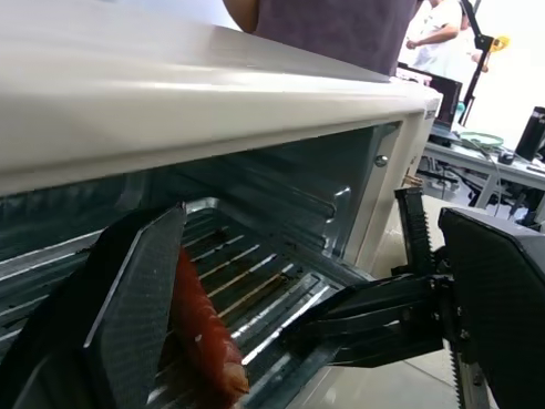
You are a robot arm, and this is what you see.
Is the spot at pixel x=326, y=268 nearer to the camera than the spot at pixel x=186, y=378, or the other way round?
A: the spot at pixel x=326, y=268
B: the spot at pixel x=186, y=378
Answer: B: the spot at pixel x=186, y=378
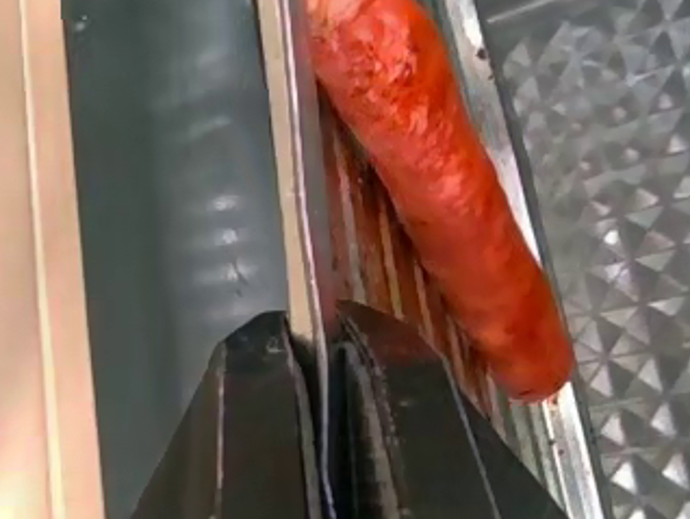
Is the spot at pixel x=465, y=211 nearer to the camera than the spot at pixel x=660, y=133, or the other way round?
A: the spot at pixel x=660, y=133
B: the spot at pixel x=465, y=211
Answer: B: the spot at pixel x=465, y=211
